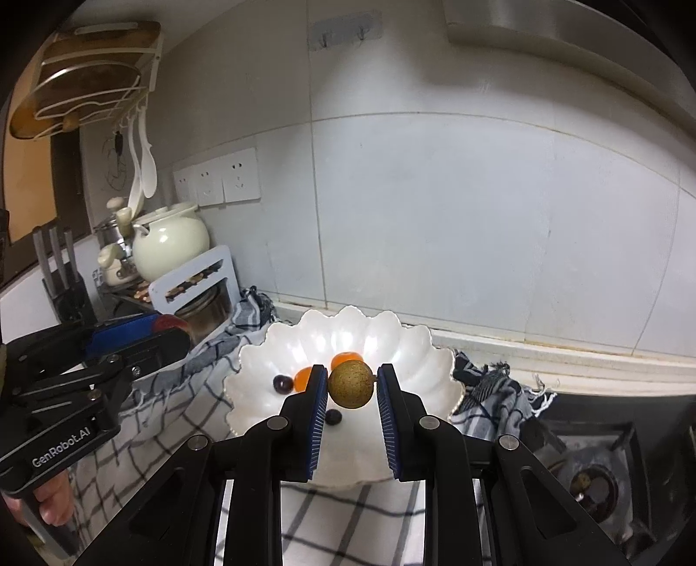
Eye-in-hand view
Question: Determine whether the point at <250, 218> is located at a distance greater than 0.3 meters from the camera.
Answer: Yep.

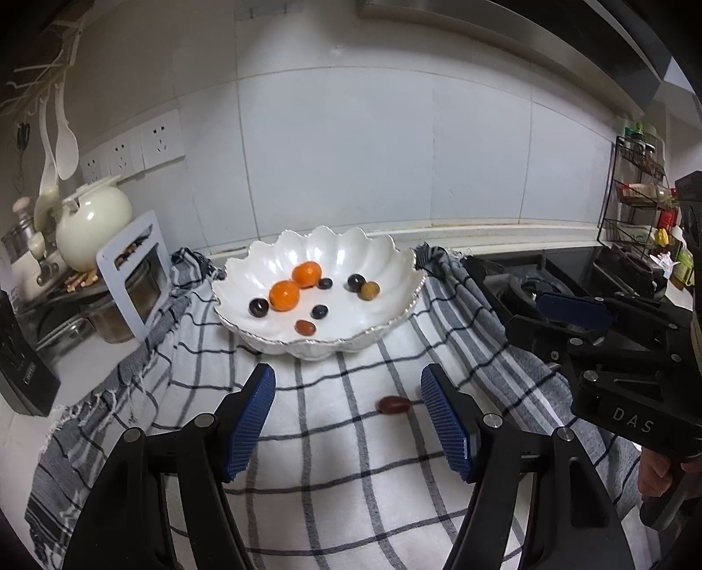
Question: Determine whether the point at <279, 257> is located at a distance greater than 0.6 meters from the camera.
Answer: Nope.

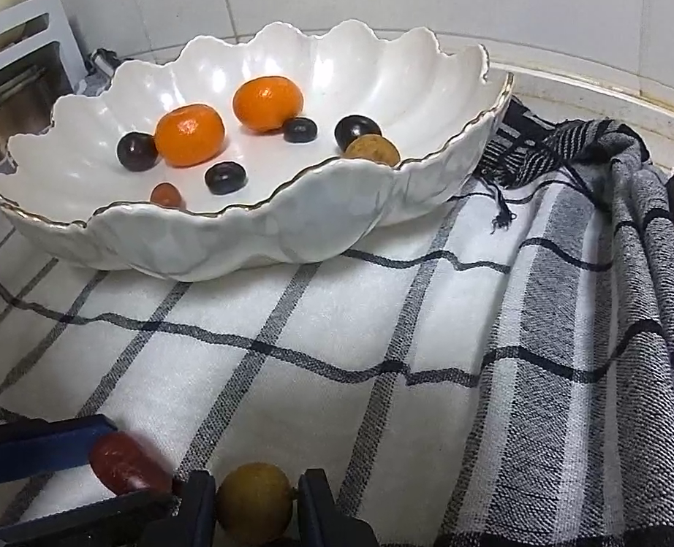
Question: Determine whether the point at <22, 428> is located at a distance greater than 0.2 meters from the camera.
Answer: Nope.

